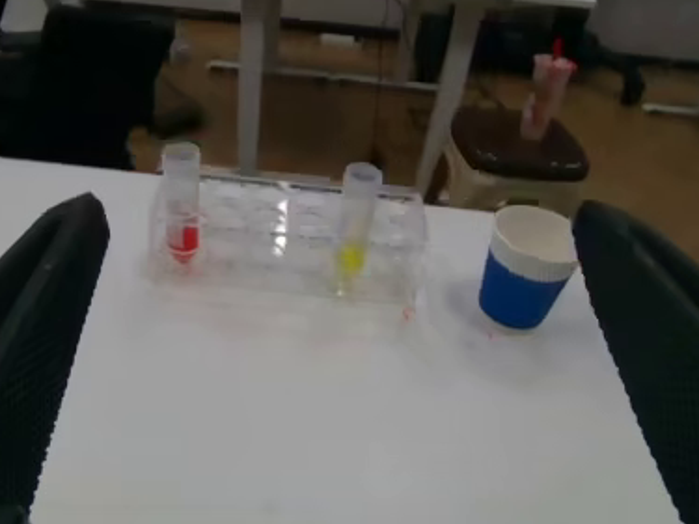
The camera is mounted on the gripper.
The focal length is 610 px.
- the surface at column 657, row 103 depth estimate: 3051 millimeters
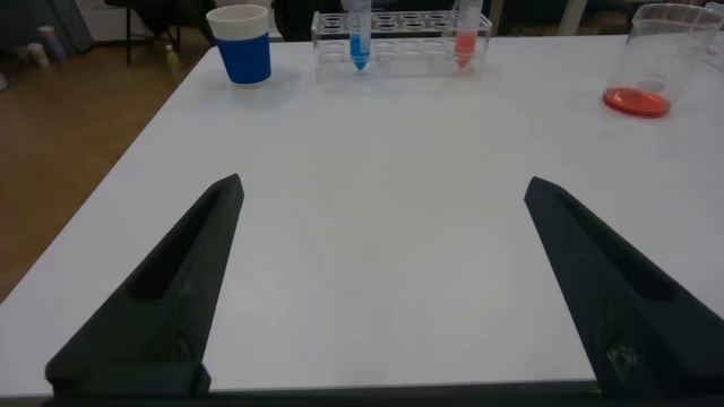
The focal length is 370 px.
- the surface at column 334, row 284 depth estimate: 265 millimeters
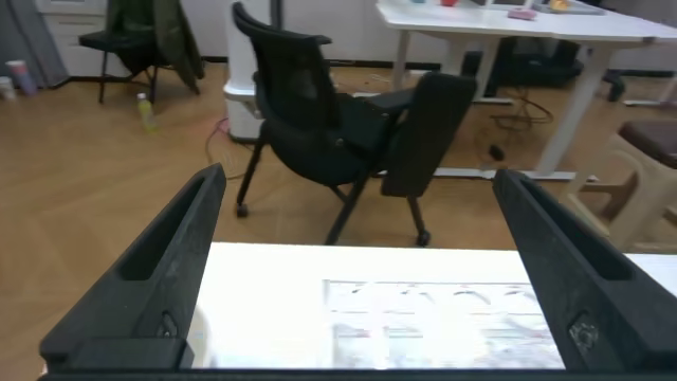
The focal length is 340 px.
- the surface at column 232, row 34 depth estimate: 1630 millimeters
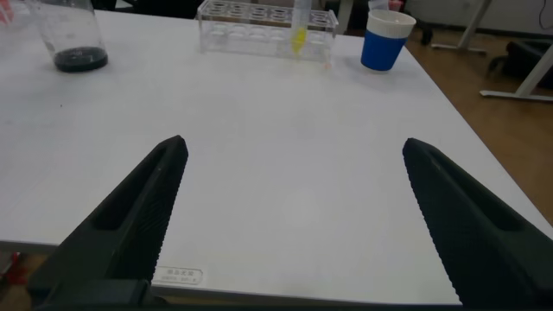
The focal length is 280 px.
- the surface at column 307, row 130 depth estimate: 370 millimeters
